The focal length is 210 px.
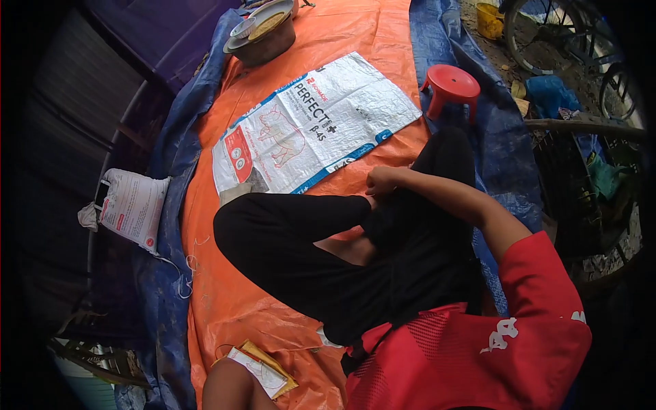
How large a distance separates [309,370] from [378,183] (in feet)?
2.166

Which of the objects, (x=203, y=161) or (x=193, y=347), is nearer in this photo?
(x=193, y=347)

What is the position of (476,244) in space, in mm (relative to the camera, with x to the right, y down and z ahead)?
(357, 117, 436)

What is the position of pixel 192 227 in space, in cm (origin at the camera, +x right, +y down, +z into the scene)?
(-66.7, 13.6, 80.9)

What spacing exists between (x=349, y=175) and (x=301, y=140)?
0.247 m

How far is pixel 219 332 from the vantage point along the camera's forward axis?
2.024 ft

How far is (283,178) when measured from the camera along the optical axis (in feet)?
2.501

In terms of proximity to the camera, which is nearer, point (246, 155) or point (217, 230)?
point (217, 230)

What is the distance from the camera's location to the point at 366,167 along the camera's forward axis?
70.6 cm

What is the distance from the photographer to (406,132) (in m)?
0.687

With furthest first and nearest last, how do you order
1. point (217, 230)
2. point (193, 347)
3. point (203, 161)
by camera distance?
point (203, 161), point (193, 347), point (217, 230)

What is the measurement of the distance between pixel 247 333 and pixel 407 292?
584 mm

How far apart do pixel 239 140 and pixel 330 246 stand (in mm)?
623

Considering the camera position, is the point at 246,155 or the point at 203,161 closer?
the point at 246,155

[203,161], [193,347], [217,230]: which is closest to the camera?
[217,230]

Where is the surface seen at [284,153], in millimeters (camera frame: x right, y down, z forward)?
(-198, -174, 792)

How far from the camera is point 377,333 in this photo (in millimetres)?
349

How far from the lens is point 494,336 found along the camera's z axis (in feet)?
0.458

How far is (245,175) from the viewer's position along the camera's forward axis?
0.804m

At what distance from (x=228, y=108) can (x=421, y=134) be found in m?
1.008

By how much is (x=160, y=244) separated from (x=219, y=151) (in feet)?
2.021

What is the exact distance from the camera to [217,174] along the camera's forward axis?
2.677 ft

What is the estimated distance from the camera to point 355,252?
563 mm
